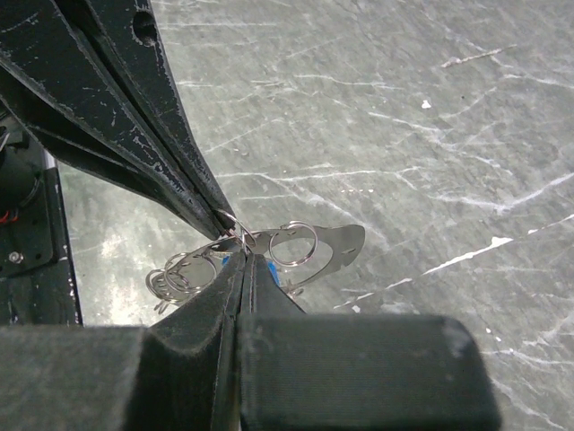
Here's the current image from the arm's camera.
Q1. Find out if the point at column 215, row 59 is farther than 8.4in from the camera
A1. Yes

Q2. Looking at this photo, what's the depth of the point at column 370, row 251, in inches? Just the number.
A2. 16

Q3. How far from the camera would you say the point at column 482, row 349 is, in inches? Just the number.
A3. 14

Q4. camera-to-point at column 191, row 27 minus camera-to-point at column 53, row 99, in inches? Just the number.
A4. 17

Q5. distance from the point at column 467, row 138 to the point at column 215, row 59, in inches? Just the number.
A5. 13

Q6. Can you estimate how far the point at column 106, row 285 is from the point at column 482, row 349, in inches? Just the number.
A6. 14

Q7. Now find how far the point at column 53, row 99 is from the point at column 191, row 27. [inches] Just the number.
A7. 19

